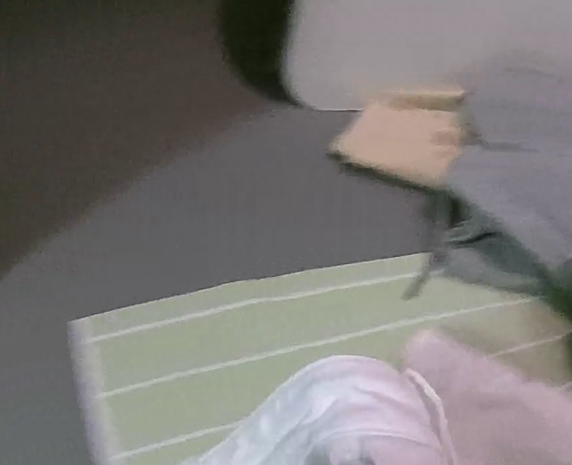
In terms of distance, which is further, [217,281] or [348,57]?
[348,57]

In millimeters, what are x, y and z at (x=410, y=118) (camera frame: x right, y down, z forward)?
(112, -111, 512)

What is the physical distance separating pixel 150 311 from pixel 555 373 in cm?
27.9

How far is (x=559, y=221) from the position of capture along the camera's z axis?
398mm

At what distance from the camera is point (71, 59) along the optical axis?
50.0 cm

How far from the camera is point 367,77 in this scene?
1.665 ft

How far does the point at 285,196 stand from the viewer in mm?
429

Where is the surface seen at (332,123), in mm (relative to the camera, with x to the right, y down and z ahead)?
(40, -101, 504)

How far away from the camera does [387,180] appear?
460 mm

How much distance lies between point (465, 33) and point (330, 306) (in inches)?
12.47

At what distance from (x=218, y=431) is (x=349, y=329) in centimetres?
10.9

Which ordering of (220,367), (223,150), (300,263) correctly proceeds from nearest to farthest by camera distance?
(220,367)
(300,263)
(223,150)

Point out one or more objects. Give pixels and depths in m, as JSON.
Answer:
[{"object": "green checked mat", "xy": [241, 341], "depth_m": 0.334}, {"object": "folded beige cloth", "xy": [397, 133], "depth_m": 0.489}]

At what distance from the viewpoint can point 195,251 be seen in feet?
1.246

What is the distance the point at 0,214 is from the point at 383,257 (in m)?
0.290

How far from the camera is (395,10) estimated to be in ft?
1.544

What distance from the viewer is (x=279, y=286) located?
1.205 feet
